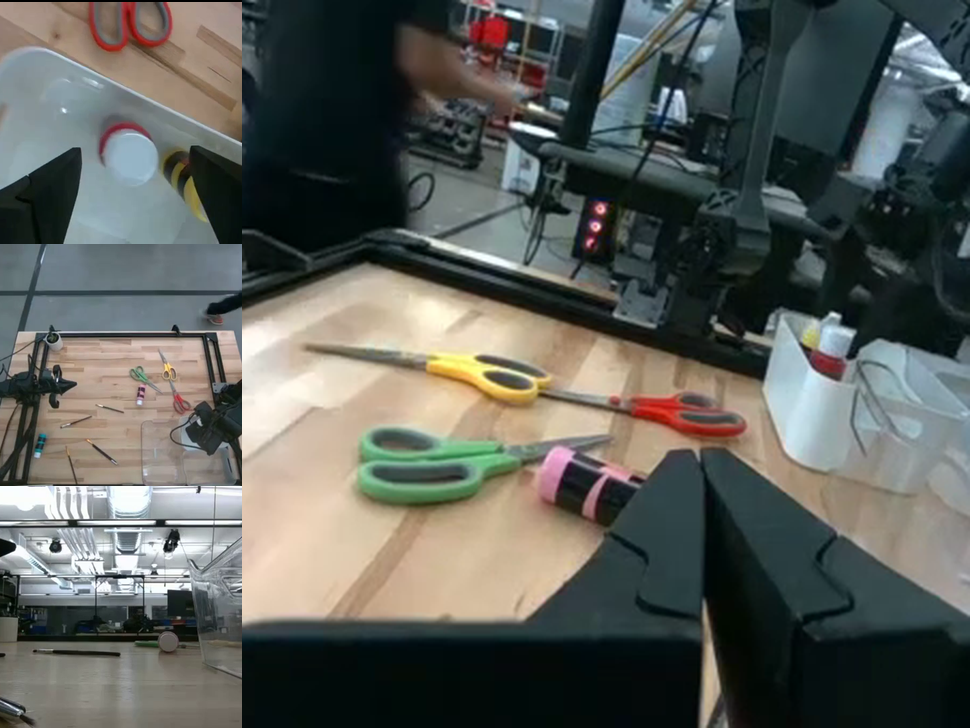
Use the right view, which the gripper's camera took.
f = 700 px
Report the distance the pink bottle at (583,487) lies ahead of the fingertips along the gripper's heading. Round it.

~0.26 metres

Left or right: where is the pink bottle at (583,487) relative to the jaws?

Left

